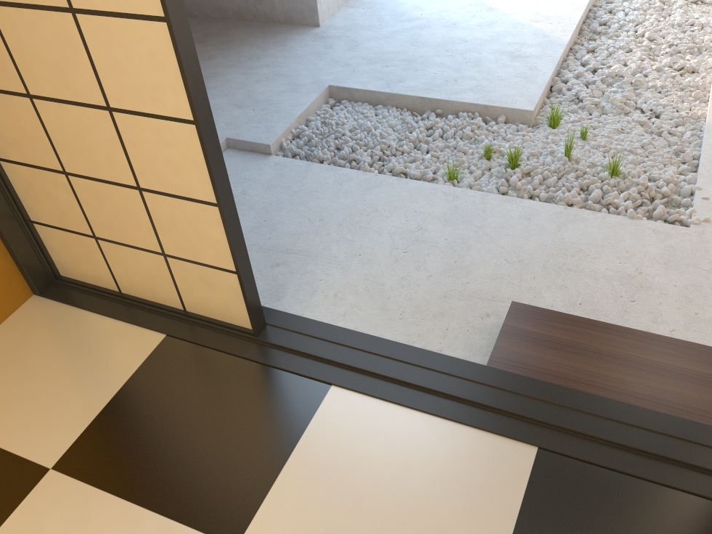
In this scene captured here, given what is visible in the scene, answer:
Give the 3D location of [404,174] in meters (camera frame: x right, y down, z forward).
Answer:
(0.24, -0.46, 3.26)

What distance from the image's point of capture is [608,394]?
197 centimetres

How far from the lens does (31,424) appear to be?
6.62ft

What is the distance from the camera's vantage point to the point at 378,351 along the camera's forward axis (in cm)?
213

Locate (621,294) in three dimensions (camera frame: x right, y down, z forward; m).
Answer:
(1.01, 0.11, 2.44)

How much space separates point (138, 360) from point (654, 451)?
166cm

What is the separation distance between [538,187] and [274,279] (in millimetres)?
1330

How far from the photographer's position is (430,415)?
192cm

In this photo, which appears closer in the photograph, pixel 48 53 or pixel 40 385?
pixel 48 53

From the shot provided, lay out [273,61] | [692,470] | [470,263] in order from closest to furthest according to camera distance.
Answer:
[692,470], [470,263], [273,61]

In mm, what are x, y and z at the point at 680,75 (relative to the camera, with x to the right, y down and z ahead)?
(1859, -1088, 3803)

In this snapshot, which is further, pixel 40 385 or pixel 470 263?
pixel 470 263

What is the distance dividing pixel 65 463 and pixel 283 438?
26.2 inches

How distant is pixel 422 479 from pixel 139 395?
0.97 m

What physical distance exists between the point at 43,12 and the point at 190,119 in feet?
1.47

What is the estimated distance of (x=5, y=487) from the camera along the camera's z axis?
1.84 m

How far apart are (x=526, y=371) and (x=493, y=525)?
581 millimetres

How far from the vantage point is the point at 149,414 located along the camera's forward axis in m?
2.01

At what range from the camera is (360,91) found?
3.82 m

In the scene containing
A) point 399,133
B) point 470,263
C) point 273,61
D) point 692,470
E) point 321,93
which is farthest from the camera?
point 273,61

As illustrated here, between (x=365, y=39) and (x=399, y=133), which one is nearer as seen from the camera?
(x=399, y=133)

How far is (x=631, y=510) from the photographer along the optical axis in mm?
1638

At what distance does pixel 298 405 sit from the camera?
6.54ft
